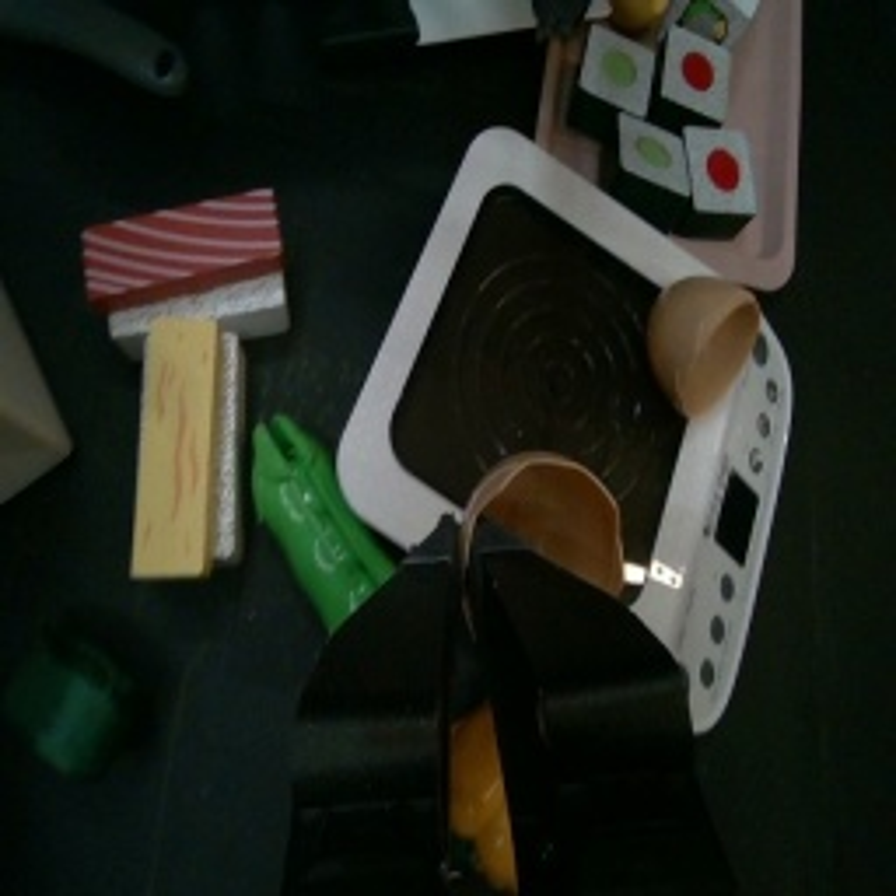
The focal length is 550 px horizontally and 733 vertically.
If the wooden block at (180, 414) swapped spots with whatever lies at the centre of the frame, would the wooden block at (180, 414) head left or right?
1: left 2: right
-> 2: right
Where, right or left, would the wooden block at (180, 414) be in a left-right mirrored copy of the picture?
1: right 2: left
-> 1: right
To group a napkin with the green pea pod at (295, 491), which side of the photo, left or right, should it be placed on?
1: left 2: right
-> 1: left
